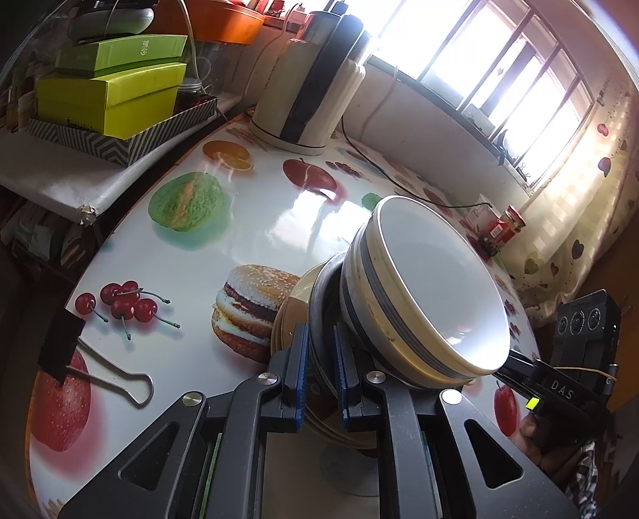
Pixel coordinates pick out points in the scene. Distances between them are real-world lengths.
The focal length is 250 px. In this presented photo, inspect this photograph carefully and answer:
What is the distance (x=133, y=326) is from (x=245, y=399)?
117 millimetres

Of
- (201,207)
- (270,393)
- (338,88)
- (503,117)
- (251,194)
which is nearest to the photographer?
(270,393)

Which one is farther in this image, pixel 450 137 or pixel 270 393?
pixel 450 137

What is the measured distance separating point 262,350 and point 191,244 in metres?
0.104

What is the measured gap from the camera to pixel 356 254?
4.23 inches

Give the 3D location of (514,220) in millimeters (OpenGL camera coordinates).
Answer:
(461, 108, -429)

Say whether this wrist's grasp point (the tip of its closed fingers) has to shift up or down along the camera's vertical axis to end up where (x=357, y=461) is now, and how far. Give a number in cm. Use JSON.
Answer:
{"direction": "down", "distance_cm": 10.5}

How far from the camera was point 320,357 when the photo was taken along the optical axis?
11.2 centimetres

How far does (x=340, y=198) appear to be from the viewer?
0.327 meters

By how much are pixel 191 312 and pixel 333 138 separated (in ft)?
1.570

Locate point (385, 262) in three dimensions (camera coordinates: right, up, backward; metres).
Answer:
(0.026, 0.002, -0.091)

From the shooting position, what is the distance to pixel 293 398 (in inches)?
2.80

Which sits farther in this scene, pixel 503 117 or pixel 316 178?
pixel 503 117

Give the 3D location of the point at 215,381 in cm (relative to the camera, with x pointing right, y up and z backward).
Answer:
(-6.5, -7.3, -13.3)

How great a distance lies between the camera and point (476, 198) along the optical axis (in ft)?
2.105

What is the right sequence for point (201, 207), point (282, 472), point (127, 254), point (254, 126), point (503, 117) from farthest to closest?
1. point (503, 117)
2. point (254, 126)
3. point (201, 207)
4. point (127, 254)
5. point (282, 472)

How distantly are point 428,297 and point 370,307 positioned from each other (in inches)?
3.07

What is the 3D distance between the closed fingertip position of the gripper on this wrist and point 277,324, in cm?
3.4

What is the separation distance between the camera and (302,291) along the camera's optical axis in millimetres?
162

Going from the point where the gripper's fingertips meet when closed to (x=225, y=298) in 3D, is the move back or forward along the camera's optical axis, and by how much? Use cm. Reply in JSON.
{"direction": "forward", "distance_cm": 4.1}

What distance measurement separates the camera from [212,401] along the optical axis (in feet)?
0.222

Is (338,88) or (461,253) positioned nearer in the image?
(461,253)

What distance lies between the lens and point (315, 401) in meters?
0.125

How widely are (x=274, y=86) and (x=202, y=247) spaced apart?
0.909 ft

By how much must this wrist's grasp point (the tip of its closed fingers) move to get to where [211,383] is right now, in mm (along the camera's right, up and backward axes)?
(-66, -39, -1)

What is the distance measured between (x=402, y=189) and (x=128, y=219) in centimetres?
47.5

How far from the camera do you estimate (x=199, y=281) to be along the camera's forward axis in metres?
0.170
